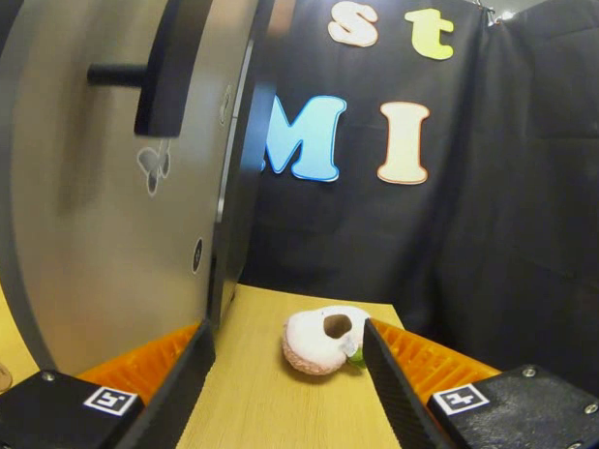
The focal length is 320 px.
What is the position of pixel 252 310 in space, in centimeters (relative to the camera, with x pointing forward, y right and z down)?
(73.1, -11.4, 24.2)

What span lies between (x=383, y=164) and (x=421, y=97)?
30.5cm

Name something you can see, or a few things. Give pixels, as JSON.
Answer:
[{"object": "open cabinet door", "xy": [104, 149]}]

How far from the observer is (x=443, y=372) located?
0.315 ft

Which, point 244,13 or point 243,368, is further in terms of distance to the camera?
point 243,368

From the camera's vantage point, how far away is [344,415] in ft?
1.476

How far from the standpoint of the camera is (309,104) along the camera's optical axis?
874 millimetres

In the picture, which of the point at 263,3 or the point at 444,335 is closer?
the point at 263,3

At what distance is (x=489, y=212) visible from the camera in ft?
2.683

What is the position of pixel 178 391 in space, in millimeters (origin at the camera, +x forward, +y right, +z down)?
(91, -42, 70)

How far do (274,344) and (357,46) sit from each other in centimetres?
103.6

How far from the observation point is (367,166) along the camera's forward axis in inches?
36.06

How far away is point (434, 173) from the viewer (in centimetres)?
93.1

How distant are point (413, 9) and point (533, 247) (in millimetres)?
1059

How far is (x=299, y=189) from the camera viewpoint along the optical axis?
0.914m

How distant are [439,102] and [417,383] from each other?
1063 mm

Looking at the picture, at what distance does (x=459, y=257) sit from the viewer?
35.51 inches

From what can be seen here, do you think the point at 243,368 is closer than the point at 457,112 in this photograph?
Yes
